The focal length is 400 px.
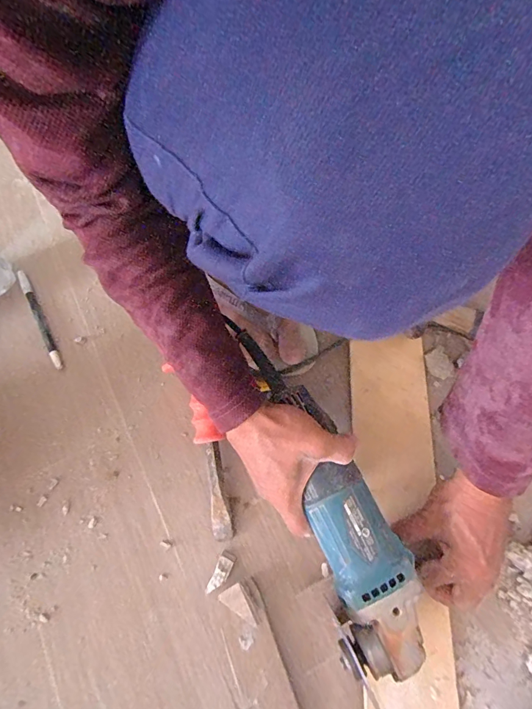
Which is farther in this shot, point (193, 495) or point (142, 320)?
point (193, 495)

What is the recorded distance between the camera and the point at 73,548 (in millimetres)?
422

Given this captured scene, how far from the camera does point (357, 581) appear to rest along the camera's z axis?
0.322 metres

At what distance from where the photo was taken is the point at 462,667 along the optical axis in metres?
0.391

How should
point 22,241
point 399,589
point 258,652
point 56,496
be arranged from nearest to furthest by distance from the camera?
point 399,589 → point 258,652 → point 56,496 → point 22,241

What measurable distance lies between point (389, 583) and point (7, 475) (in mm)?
406

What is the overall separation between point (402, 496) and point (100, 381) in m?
0.366

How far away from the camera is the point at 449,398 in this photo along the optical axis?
39.6cm

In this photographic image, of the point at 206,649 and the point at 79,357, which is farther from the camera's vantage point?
the point at 79,357

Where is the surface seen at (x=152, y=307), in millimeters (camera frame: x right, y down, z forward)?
(-90, -37, 321)

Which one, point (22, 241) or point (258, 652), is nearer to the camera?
point (258, 652)

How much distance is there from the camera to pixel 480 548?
0.340 metres

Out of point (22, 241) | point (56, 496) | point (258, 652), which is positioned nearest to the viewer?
point (258, 652)

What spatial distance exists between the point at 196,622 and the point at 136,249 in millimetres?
359

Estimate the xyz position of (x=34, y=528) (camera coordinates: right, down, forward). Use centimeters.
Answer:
(-24.6, 18.5, 42.8)

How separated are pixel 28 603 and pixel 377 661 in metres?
0.338

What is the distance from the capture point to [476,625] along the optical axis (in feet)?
1.319

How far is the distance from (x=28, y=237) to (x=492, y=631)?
0.714 meters

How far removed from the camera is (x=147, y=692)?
0.381 metres

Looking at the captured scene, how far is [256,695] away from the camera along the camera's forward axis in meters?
0.377

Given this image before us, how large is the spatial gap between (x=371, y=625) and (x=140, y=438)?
293mm

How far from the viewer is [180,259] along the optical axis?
1.033ft

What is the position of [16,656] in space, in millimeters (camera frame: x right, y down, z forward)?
(-242, 293, 390)
